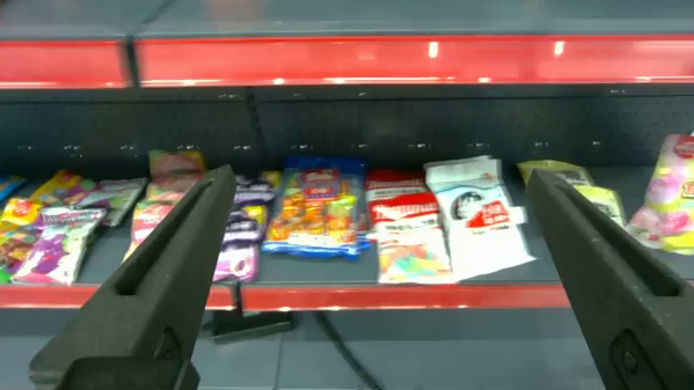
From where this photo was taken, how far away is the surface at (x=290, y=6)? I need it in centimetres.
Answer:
Its depth is about 37.4 cm.
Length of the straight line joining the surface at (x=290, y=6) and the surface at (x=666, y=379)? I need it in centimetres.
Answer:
Just about 39.2 cm.
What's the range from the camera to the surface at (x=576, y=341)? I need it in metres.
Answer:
Somewhere near 0.938 m.
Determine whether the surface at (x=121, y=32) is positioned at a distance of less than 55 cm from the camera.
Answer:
Yes
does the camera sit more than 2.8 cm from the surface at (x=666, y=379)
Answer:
Yes
